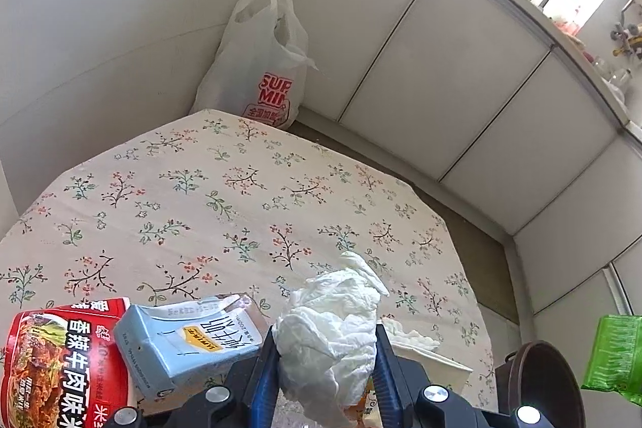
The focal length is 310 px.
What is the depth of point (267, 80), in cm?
68.4
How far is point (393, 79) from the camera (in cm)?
79.7
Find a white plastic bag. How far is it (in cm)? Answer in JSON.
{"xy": [255, 77], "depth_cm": 66.8}
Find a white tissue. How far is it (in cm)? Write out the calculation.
Position in the image: (325, 329)
Edges: (280, 315), (375, 354)
Apparent size = √((375 − 280)² + (354 − 315)²) = 103 px
Real size ≈ 3.3 cm
Depth = focal length × real size ÷ apparent size = 310 × 3.3 ÷ 103 = 9.9 cm
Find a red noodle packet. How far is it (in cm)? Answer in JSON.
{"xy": [77, 398], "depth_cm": 11.7}
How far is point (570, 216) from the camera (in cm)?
82.5
